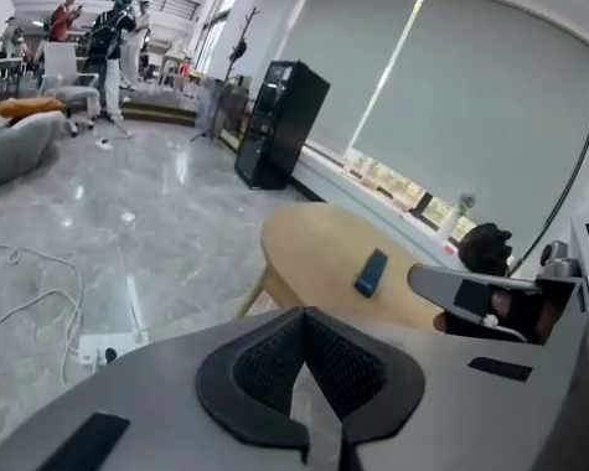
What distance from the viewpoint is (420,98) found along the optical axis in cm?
108.6

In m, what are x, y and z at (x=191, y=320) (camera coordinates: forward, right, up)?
(0.578, -0.348, -0.295)

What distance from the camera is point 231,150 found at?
214.2 centimetres

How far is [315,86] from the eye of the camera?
1.164m

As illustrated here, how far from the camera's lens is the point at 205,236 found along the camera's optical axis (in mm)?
906

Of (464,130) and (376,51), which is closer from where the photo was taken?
(464,130)

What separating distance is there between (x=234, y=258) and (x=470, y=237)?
58.15 inches

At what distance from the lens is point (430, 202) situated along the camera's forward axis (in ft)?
4.331

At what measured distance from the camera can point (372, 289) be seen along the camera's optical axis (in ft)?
1.088

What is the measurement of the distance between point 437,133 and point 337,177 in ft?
2.916

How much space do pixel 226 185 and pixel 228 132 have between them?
133.6 cm

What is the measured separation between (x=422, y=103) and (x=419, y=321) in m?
1.624

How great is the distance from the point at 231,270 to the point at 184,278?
0.663 ft

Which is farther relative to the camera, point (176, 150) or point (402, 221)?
point (176, 150)

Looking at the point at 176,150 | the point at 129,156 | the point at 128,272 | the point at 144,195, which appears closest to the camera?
the point at 128,272

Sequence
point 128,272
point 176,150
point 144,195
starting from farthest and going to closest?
point 176,150 → point 144,195 → point 128,272

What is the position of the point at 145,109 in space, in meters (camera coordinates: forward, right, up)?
(1.940, -2.179, 1.755)

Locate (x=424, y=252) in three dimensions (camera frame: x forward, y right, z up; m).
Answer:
(1.175, 0.918, -0.136)

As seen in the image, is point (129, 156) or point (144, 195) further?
point (129, 156)

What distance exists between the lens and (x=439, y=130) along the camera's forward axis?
1070 millimetres

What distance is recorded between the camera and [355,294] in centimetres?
33.3

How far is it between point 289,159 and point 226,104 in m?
1.469

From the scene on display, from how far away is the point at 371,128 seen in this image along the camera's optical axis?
1.435 m
